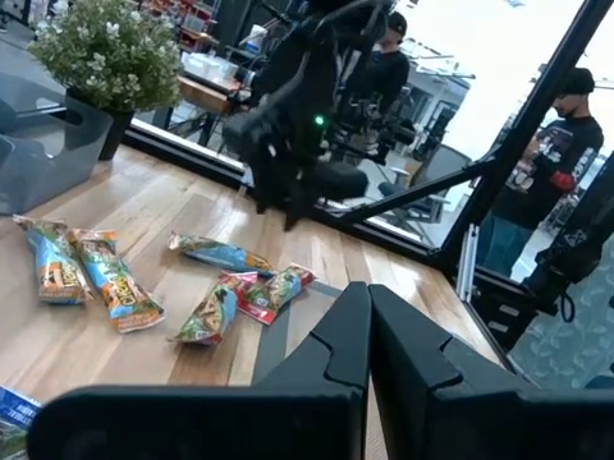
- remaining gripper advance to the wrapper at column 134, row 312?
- Roughly 19.5 cm
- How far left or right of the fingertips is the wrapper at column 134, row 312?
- Left: 17.4 cm
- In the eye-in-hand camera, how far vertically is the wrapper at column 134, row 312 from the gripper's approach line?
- Down: 11.8 cm
